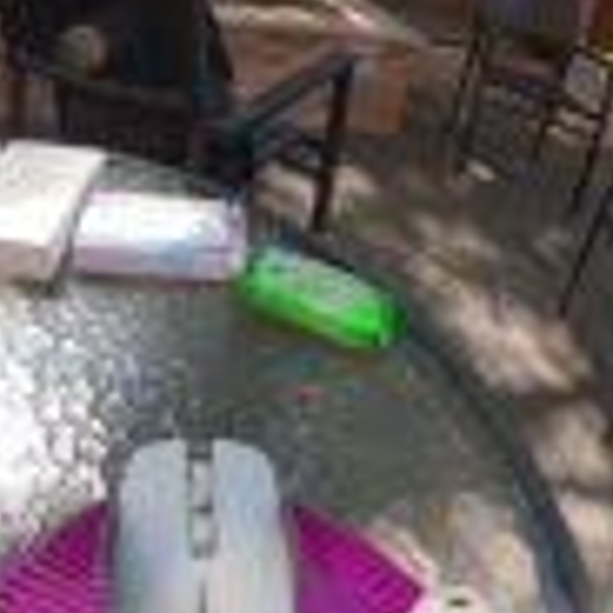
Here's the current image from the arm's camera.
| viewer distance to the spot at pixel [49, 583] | 4.0 inches |
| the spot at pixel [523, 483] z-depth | 11.0 inches |
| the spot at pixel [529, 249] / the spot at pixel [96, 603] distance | 81.0 inches |
